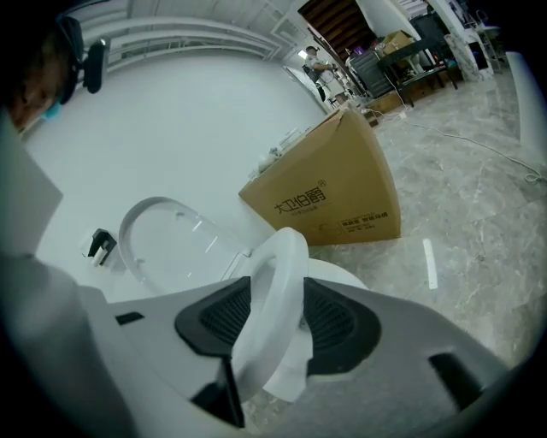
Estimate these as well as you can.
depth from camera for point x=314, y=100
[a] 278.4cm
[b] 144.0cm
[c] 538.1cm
a
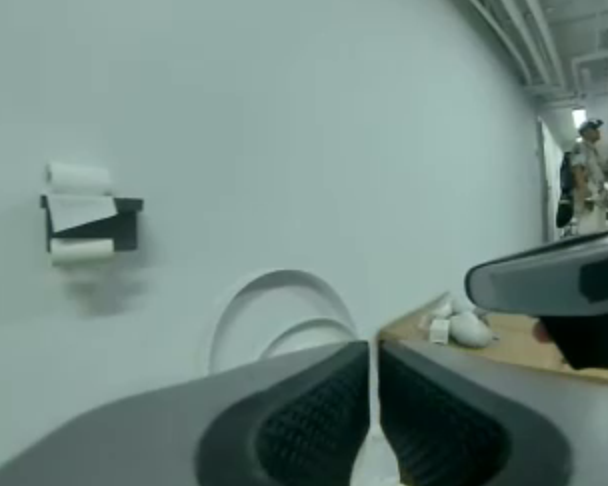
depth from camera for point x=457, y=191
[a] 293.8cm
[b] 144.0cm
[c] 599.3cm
b
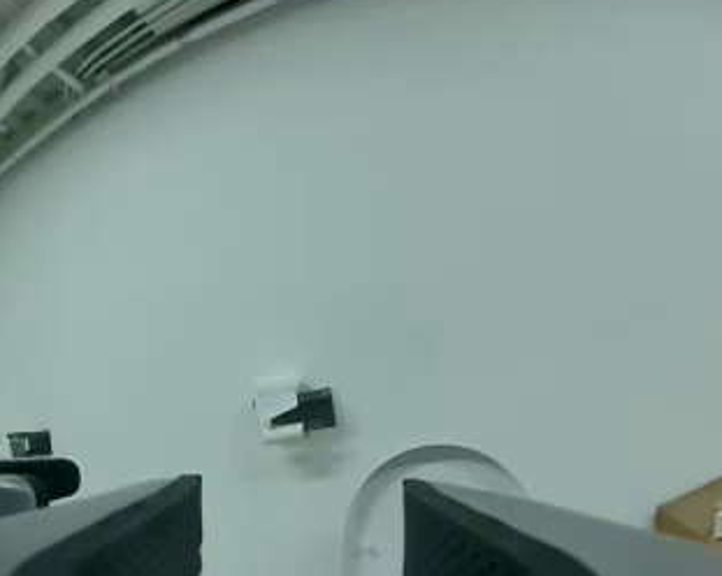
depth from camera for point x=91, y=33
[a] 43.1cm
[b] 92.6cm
b
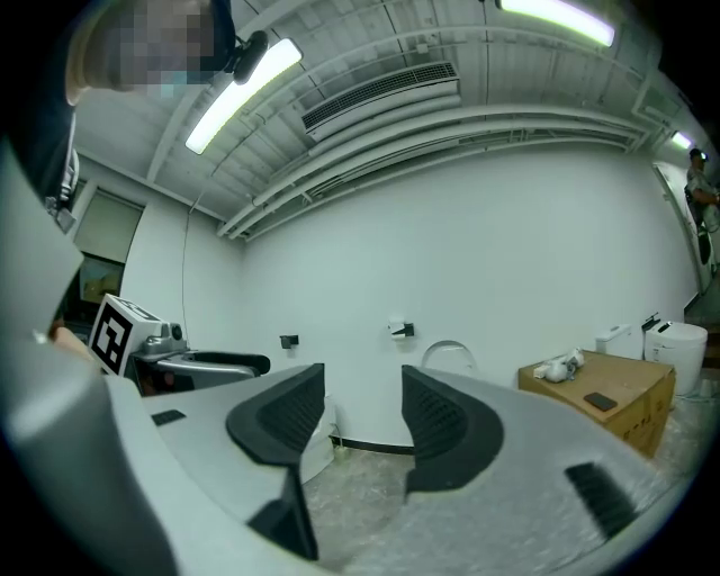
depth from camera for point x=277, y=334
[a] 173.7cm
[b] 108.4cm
a
